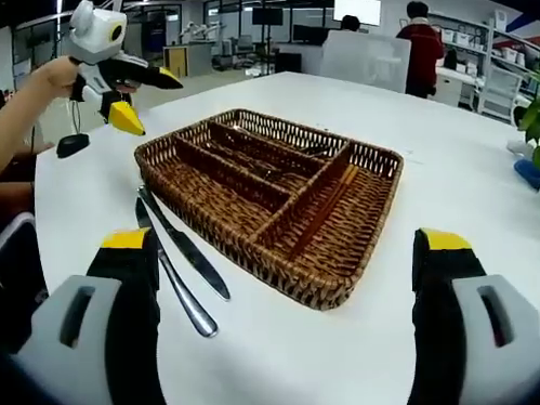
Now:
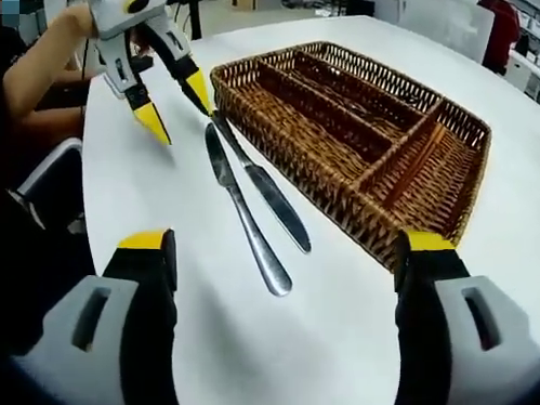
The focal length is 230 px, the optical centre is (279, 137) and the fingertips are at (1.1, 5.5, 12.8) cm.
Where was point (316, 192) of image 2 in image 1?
[227, 248]
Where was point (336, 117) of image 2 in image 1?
[242, 181]
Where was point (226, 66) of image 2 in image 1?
[148, 145]
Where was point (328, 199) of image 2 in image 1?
[237, 253]
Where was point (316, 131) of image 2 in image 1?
[228, 195]
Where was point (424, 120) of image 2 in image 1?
[326, 167]
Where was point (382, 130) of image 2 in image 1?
[287, 184]
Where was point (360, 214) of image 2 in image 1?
[262, 262]
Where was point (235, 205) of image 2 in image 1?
[163, 265]
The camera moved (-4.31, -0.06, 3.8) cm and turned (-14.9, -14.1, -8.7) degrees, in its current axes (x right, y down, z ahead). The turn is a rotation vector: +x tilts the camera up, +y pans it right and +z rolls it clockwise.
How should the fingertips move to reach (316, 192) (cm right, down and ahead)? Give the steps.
In image 1: (227, 248)
Lens distortion: too large to triangulate
Depth by eye ≈ 19.9 cm
Right of the camera ≈ 3.3 cm
Down from the camera ≈ 4.9 cm
From the fingertips = (right, down, depth) − fingertips = (3.3, 4.9, 19.9) − (1.1, 5.5, 12.8) = (2.2, -0.6, 7.1) cm
Between the fingers? no
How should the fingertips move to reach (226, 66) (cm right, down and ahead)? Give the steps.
In image 1: (148, 145)
Lens distortion: too large to triangulate
Depth by eye ≈ 32.3 cm
Right of the camera ≈ -7.9 cm
Down from the camera ≈ -10.4 cm
From the fingertips = (right, down, depth) − fingertips = (-7.9, -10.4, 32.3) − (1.1, 5.5, 12.8) = (-9.0, -15.9, 19.5) cm
Between the fingers? no
